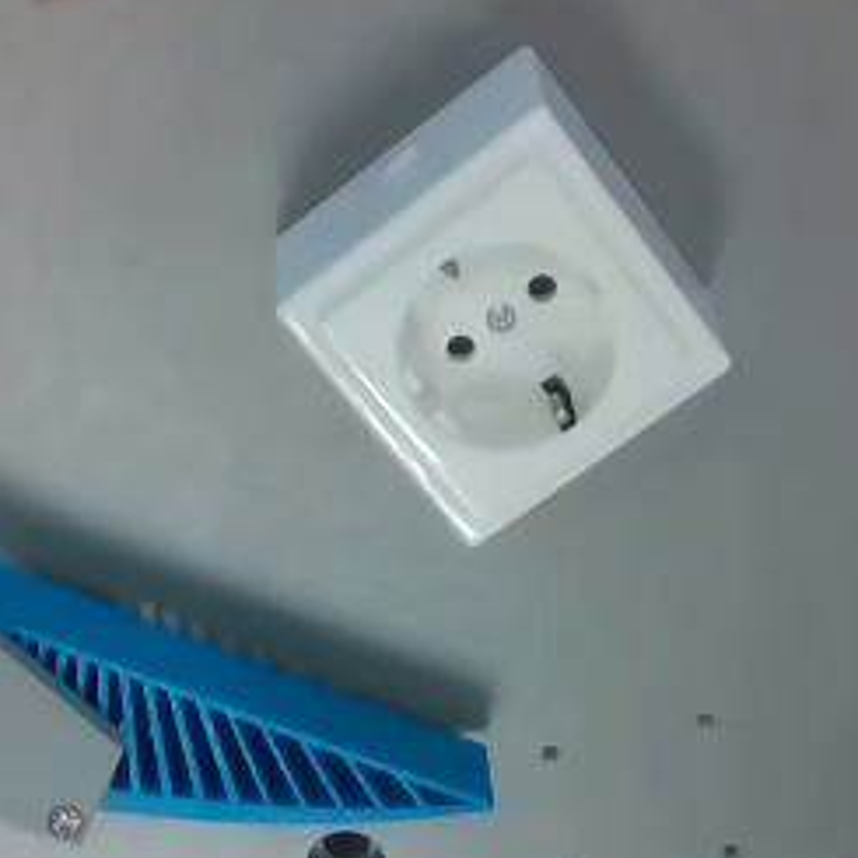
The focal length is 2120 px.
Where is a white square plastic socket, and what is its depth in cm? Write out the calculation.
Pixel: (495, 299)
Edge pixels: (385, 156), (603, 457)
Size in pixels = √((603 − 385)² + (457 − 156)²) = 372 px
True size ≈ 7.0 cm
Distance = focal length × true size / size in pixels = 2120 × 7.0 / 372 = 39.9 cm
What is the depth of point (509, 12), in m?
0.40
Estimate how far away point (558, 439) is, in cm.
39.2
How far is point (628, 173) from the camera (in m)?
0.42
